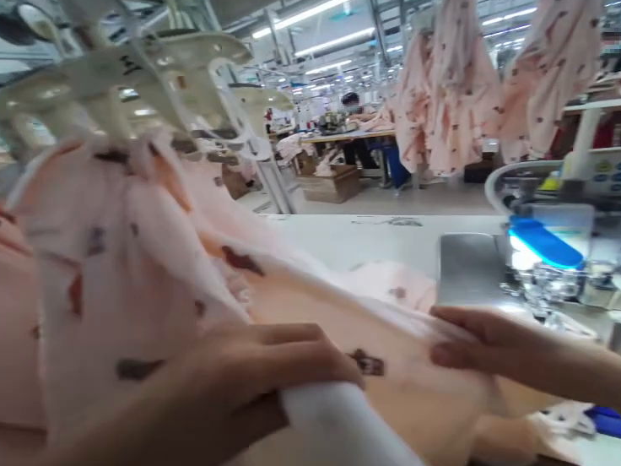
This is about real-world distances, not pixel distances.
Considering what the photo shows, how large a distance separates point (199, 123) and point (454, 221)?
2.108 feet

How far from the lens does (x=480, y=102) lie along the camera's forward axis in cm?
119.6

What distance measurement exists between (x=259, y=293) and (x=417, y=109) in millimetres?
1832

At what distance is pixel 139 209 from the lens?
0.227 meters

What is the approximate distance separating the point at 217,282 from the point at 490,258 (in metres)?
0.359

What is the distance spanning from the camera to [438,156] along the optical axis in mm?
1591

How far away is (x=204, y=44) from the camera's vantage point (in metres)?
0.222

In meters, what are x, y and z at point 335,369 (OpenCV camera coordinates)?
(0.012, 0.083, 0.133)

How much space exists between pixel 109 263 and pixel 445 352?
278 millimetres

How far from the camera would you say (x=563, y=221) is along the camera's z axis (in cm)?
23.9

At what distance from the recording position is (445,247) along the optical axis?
0.408m

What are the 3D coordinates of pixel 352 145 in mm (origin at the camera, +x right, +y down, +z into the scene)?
(496, -1358, 2927)

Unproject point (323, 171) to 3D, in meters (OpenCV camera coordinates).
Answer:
(0.126, -0.822, 2.552)

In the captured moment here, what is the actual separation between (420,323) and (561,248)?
0.147m

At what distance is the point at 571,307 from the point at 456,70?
4.626 feet

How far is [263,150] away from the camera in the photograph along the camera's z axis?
33.1 cm

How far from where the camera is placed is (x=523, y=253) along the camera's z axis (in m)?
0.265

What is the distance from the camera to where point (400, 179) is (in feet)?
8.059
